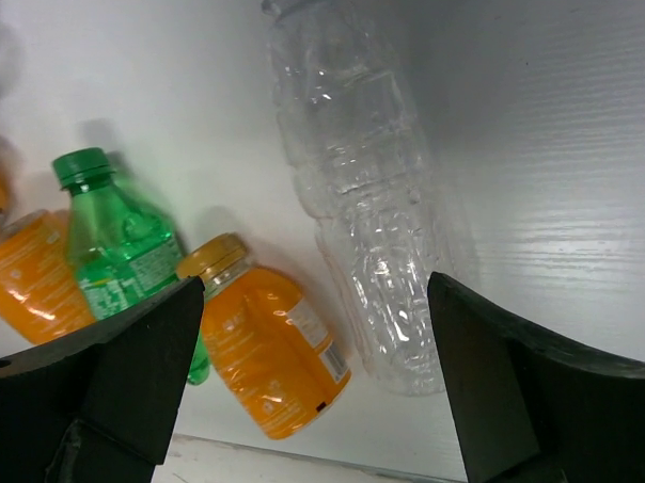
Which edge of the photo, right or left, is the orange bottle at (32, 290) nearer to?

left

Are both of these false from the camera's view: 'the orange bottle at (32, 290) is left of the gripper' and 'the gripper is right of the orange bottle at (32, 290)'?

no

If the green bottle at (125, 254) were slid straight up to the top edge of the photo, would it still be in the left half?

yes

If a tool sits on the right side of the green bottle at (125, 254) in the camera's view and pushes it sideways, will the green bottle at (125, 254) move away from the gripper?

yes

